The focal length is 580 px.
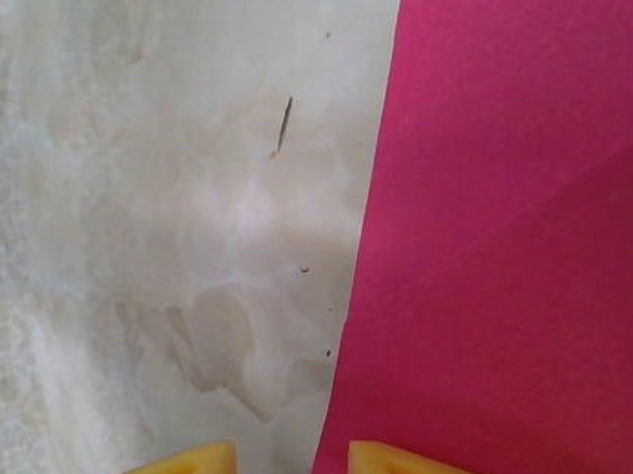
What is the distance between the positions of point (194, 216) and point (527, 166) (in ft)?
0.276

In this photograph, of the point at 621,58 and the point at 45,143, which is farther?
the point at 45,143

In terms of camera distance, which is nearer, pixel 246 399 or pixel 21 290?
pixel 246 399

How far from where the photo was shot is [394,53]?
0.274 ft

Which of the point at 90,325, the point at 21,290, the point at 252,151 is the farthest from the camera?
the point at 21,290

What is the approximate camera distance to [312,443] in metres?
0.110

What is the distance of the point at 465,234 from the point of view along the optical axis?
76mm

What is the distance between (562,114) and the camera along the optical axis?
0.215 feet

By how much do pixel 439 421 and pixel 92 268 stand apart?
0.142 meters

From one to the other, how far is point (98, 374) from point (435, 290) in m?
0.153

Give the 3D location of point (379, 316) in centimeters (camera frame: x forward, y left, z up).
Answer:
(9.0, -1.0, -1.2)

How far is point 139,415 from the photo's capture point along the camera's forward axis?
6.83 inches

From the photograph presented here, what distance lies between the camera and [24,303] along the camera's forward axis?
10.41 inches

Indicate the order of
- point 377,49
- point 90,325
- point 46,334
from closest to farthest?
point 377,49
point 90,325
point 46,334

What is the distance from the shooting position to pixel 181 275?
14.2cm

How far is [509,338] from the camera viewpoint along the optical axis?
0.073m

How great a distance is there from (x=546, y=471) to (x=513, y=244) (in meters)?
0.028

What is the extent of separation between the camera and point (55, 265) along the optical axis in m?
0.219

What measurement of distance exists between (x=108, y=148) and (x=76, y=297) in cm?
6.6

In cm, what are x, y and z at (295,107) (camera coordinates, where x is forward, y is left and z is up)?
(10.3, 0.4, 2.3)

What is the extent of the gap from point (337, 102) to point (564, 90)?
3.9cm

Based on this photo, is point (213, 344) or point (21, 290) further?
point (21, 290)

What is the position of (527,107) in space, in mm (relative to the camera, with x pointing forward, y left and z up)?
(68, -24, 15)
